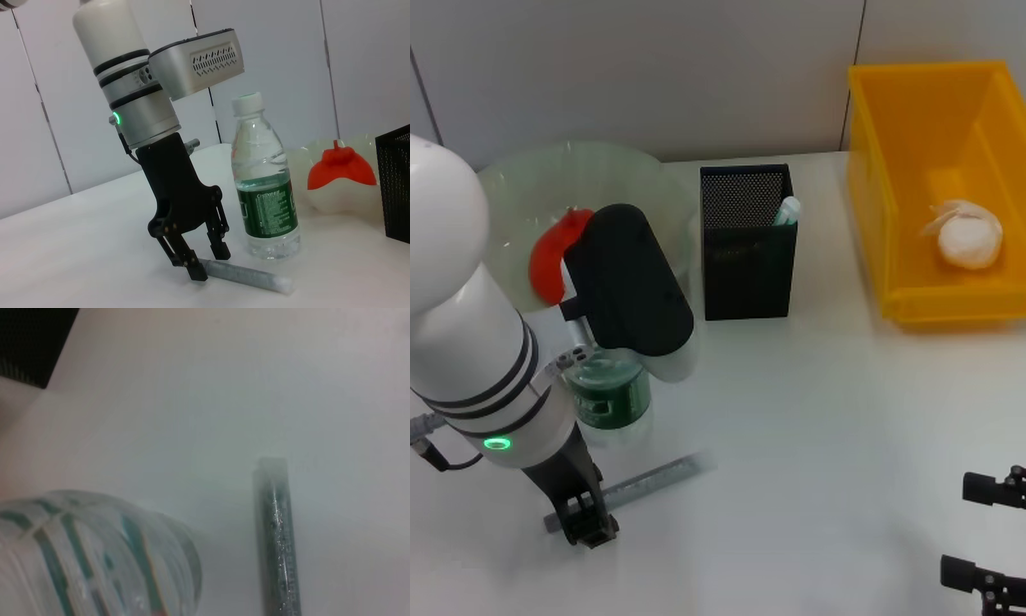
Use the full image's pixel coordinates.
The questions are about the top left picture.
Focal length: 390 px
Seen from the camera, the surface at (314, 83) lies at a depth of 72.9 centimetres.
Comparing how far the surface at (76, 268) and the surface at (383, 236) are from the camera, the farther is the surface at (76, 268).
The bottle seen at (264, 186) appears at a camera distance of 40.5 centimetres.
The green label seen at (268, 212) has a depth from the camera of 41.0 centimetres.
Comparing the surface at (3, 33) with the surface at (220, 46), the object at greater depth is the surface at (3, 33).
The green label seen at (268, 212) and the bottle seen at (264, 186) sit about 2.9 centimetres from each other.
